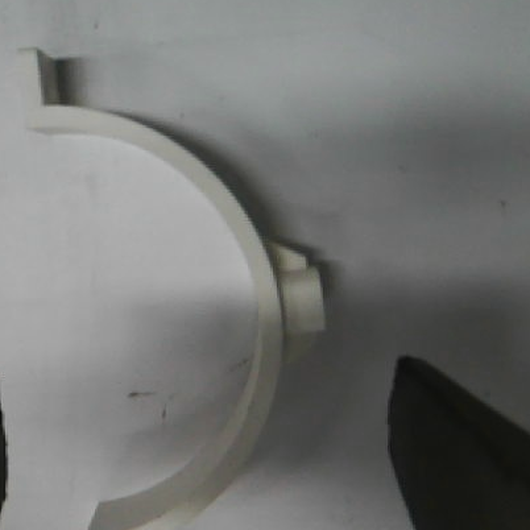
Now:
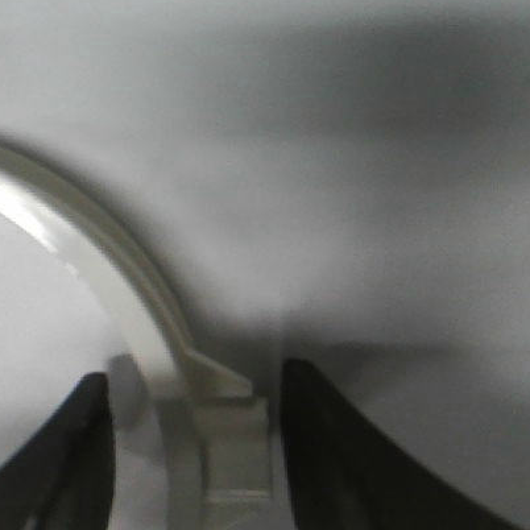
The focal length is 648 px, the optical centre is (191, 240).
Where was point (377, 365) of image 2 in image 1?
out of view
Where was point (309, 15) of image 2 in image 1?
out of view
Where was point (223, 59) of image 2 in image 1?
out of view
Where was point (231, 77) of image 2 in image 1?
out of view
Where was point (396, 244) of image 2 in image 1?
out of view
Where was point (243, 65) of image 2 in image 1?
out of view
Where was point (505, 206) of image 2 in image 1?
out of view
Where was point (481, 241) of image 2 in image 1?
out of view
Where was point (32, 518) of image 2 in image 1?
on the gripper
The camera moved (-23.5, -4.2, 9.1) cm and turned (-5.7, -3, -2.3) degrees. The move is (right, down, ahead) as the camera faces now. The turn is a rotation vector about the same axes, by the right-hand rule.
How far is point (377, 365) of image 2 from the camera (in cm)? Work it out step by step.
Same point in image 1: out of view, so can't triangulate
Depth ≈ 12.1 cm
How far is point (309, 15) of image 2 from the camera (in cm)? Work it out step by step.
Same point in image 1: out of view, so can't triangulate
Depth ≈ 11.2 cm
